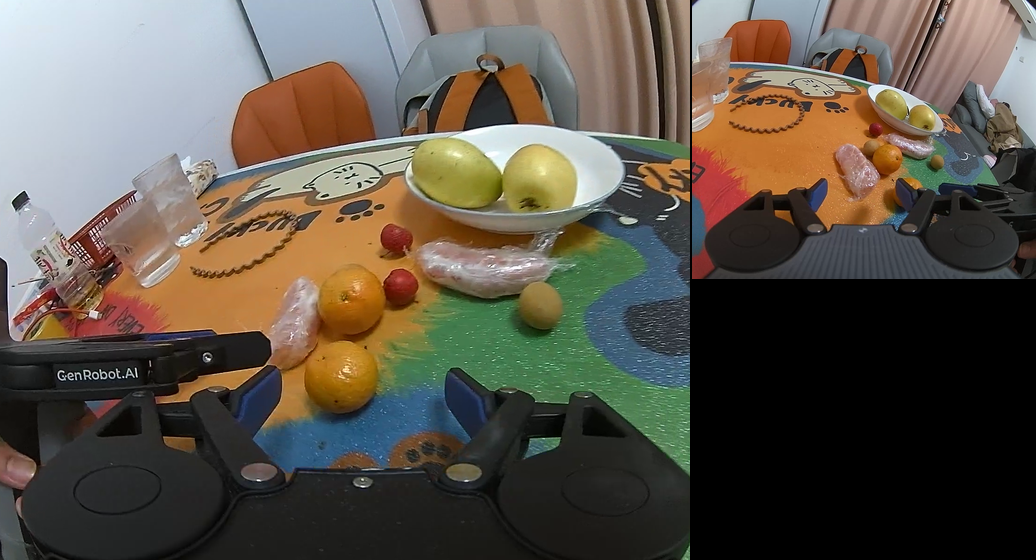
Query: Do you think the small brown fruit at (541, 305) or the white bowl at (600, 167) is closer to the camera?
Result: the small brown fruit
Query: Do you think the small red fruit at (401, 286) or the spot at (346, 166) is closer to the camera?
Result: the small red fruit at (401, 286)
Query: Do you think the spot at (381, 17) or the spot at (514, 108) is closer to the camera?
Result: the spot at (514, 108)
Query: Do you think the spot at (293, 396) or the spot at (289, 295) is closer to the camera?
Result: the spot at (293, 396)
